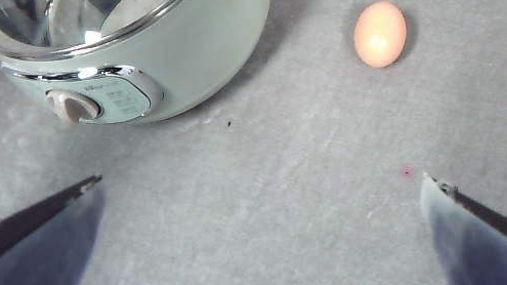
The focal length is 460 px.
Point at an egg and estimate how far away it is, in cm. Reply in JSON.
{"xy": [381, 31], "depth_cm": 37.9}
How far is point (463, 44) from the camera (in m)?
0.40
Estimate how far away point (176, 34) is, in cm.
32.8
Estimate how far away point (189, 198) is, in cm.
39.2
